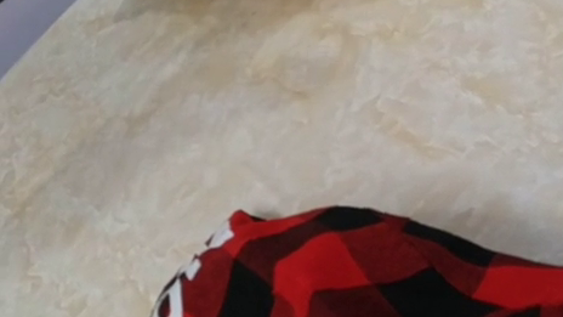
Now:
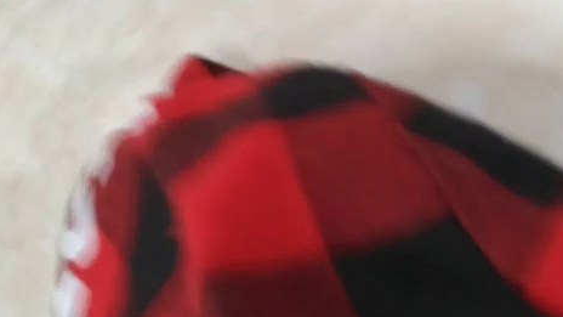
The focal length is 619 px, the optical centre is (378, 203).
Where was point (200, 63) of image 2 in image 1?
[248, 216]
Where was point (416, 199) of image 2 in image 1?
[415, 262]
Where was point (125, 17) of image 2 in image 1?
[178, 186]
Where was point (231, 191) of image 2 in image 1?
[317, 261]
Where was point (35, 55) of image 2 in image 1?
[96, 212]
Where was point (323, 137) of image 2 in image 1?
[362, 237]
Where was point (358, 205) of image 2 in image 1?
[385, 265]
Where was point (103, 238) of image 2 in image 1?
out of view
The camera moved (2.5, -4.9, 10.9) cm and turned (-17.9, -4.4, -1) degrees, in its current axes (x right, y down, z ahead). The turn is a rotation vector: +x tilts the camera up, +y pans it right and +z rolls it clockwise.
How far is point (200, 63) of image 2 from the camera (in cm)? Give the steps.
Same point in image 1: (248, 216)
Lens distortion: too large to triangulate
Depth by eye ≈ 25.8 cm
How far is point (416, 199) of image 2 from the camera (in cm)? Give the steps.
Same point in image 1: (415, 262)
Lens distortion: small
Corrected for the turn = (415, 262) rotated by (17.9, 4.4, 1) degrees = (465, 67)
Disparity in y = 67 - 199 = -132 px
Pixels from centre = 67 - 203 = -136 px
Depth = (focal length · move down - pixels from centre · move ahead) / disparity = (619 · (-4.9) - (-136) · 10.9) / (-132) = (-3033.1 - (-1482.4)) / (-132) = -1550.7 / (-132) = 11.7 cm
